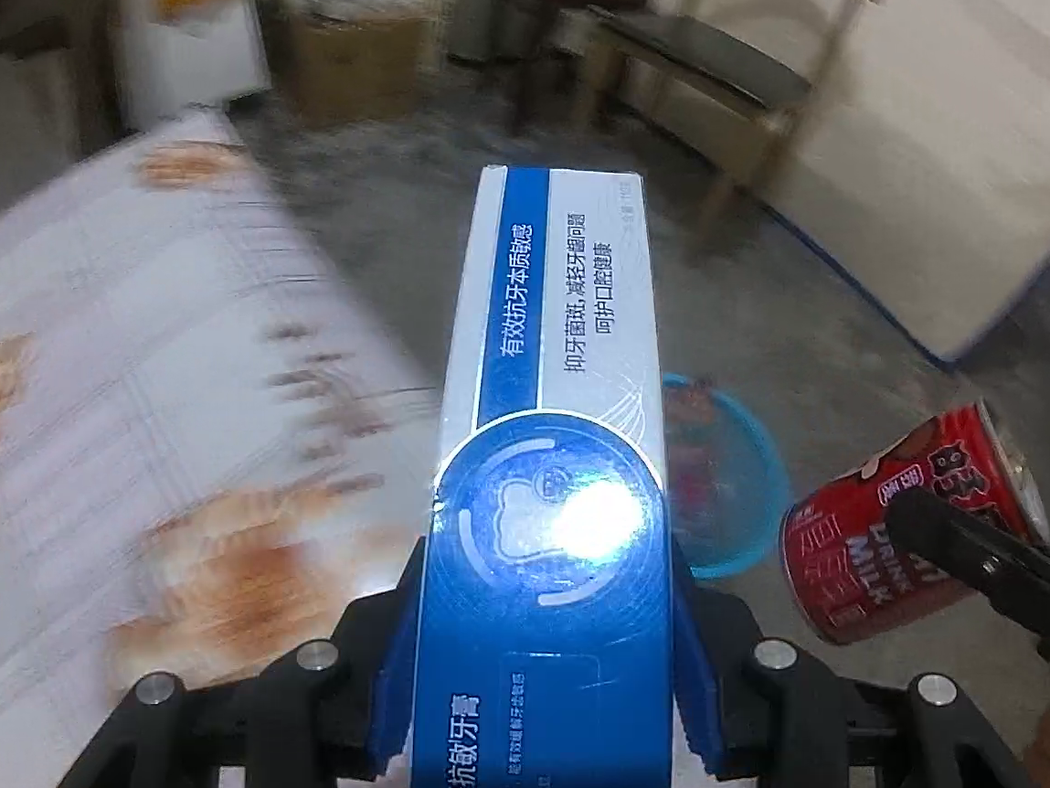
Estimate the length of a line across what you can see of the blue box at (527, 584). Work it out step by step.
Physical size ≈ 4.5 cm
Edges: (422, 583), (670, 587)
Apparent size = √((670 − 422)² + (587 − 583)²) = 248 px
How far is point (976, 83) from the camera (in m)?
0.774
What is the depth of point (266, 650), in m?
0.182
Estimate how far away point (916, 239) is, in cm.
106.4
